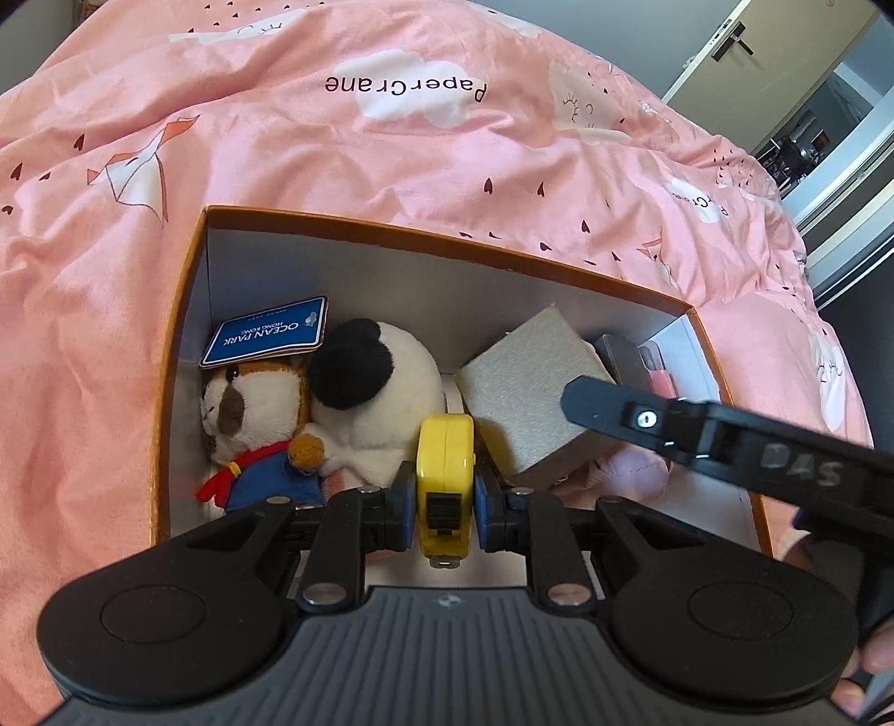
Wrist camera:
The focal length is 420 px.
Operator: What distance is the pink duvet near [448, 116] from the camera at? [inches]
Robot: ~14.9 inches
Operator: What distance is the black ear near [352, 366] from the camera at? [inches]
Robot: ~6.3 inches
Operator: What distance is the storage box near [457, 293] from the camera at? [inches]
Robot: ~8.2 inches
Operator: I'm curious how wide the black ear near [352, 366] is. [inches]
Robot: ~1.4 inches
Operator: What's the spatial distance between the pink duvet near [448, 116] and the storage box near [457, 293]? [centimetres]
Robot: ~28.7 centimetres
